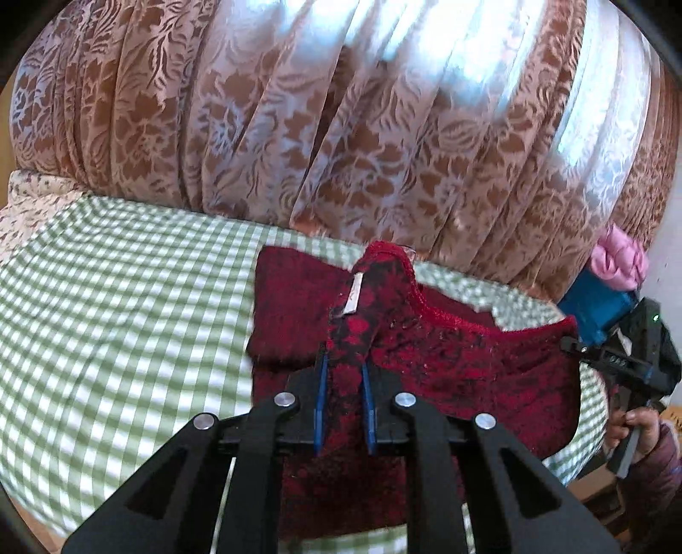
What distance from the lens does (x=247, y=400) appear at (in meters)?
0.219

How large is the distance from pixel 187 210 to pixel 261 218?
15.8 centimetres

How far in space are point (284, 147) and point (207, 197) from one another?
0.588 feet

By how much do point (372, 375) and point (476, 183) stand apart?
53.7 centimetres

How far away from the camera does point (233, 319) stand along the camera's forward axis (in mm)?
287

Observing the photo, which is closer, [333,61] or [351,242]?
[333,61]

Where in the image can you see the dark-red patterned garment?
[448,362]

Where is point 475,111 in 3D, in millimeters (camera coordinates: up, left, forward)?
(324, -251, 361)

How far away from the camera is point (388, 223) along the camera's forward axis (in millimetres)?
578

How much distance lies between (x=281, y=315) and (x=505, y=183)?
48.5 centimetres

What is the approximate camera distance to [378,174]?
18.30 inches

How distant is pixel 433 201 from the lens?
0.518 meters

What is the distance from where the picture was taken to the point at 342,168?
47.2 centimetres

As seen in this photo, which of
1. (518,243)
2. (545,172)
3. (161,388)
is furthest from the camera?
(518,243)

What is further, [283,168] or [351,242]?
[351,242]

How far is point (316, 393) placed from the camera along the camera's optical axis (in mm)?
83

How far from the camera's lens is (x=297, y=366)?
240 millimetres

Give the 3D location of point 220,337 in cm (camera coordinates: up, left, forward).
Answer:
(-5.7, 13.1, 26.1)
